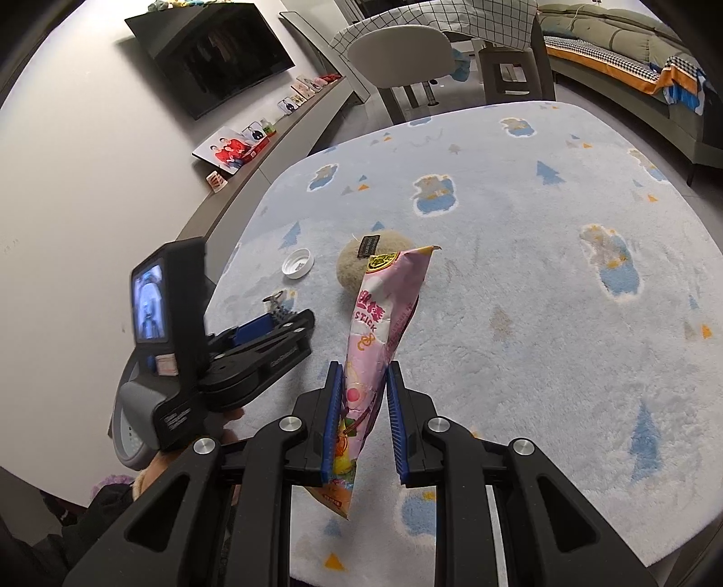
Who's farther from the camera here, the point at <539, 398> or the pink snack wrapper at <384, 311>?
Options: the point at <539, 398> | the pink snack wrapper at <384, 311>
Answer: the point at <539, 398>
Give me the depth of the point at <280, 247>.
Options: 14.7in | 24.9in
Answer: 14.7in
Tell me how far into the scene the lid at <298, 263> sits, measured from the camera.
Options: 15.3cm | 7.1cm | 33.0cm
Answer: 33.0cm
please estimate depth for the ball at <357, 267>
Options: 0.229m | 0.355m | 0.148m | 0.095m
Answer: 0.229m
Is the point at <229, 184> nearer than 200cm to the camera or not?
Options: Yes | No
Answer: Yes
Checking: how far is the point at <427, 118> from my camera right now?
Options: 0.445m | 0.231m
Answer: 0.445m
